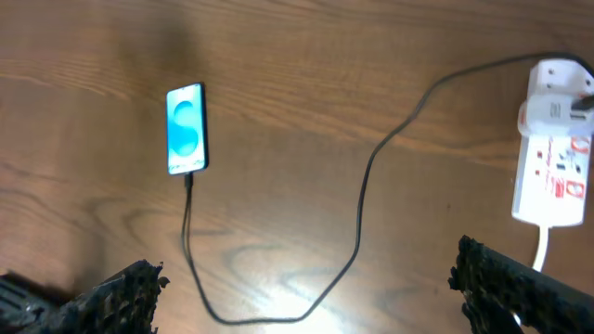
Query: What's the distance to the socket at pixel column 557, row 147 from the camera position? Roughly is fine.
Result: 0.36 m
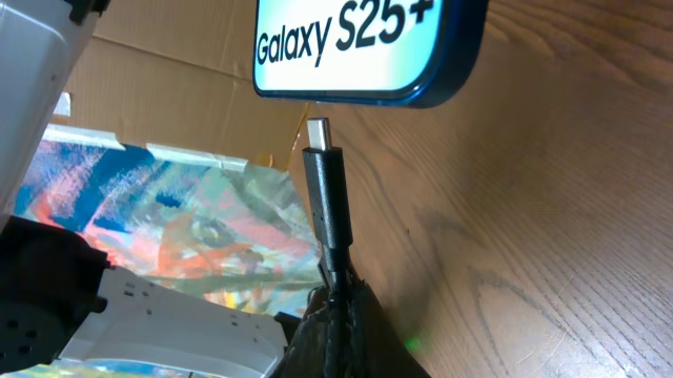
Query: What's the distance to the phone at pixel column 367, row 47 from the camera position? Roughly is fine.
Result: 0.06 m
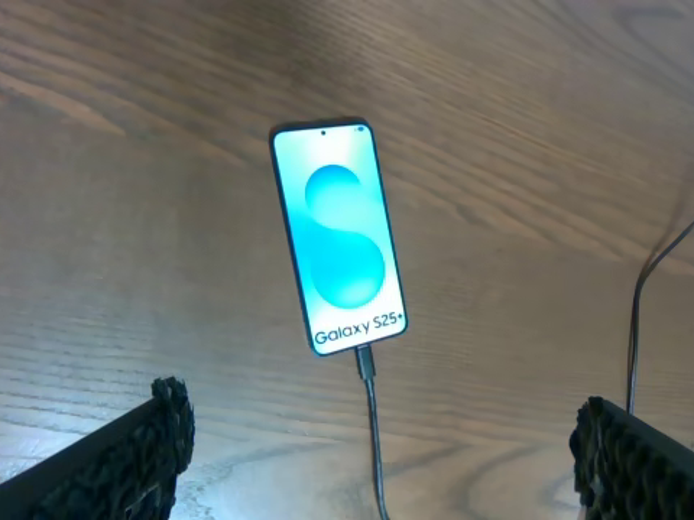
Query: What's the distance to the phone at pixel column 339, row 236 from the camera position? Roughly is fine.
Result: 0.33 m
